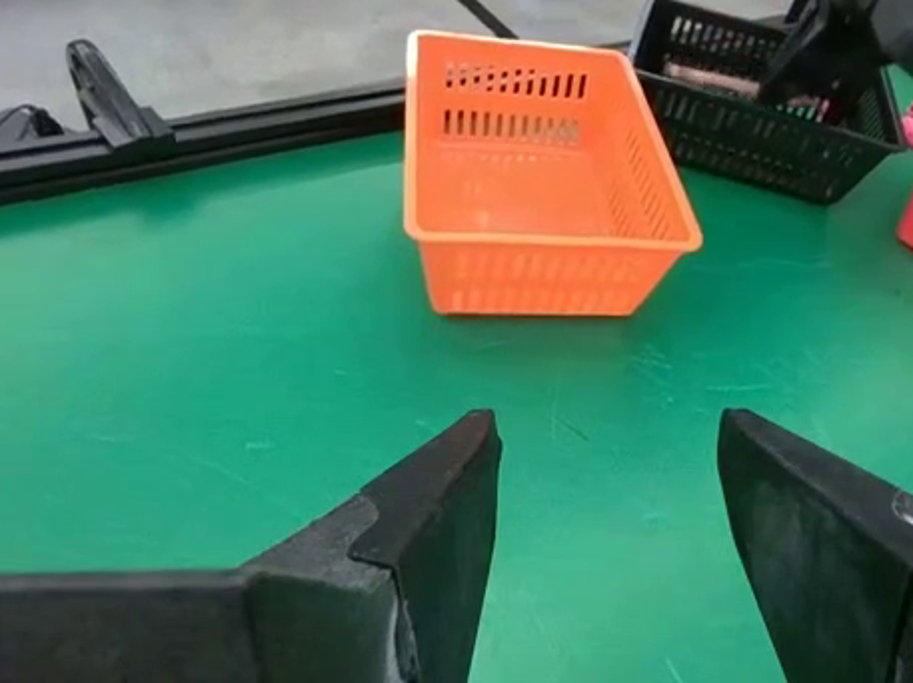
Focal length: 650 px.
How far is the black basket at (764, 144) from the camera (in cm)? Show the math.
Actual span ≈ 14.9 cm
Edges: (635, 69), (902, 146)
Apparent span = √((902 − 635)² + (146 − 69)²) = 278 px
Depth = focal length × actual span / apparent span = 650 × 14.9 / 278 = 34.8 cm
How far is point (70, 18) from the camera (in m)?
1.806
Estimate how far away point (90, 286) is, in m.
0.263
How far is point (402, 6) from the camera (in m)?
2.017
